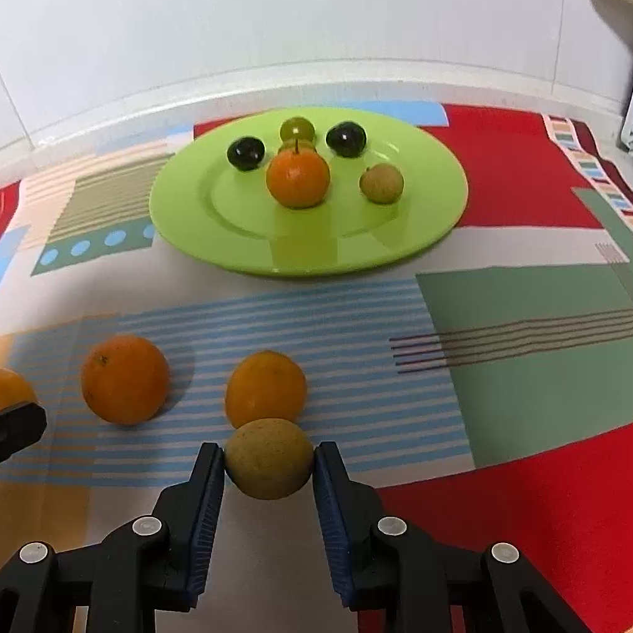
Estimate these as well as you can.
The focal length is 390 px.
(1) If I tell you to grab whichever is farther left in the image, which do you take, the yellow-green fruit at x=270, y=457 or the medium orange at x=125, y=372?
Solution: the medium orange
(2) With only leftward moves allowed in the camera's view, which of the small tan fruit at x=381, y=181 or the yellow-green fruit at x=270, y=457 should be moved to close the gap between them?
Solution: the small tan fruit
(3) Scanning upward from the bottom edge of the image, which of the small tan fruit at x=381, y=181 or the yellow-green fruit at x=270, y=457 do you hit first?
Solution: the yellow-green fruit
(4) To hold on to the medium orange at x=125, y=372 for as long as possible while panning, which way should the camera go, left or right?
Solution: left
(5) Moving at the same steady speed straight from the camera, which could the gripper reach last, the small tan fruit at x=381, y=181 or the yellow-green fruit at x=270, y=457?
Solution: the small tan fruit
